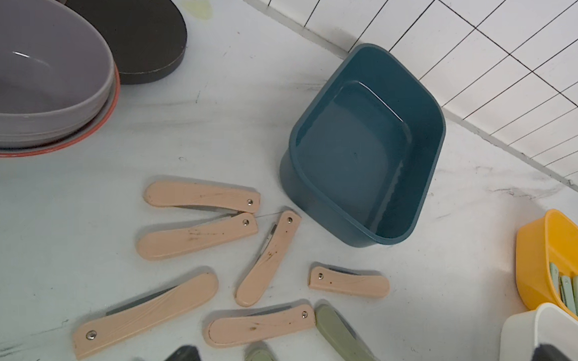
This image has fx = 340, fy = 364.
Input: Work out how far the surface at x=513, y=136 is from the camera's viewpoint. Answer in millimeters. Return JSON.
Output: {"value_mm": 609}
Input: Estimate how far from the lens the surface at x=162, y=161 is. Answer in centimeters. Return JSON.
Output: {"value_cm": 34}
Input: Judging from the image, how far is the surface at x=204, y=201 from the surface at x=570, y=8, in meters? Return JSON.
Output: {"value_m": 0.52}
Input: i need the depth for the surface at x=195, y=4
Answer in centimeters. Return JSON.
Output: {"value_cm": 42}
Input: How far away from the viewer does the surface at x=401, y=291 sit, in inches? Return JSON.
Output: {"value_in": 15}
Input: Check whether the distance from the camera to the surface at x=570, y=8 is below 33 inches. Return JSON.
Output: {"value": true}
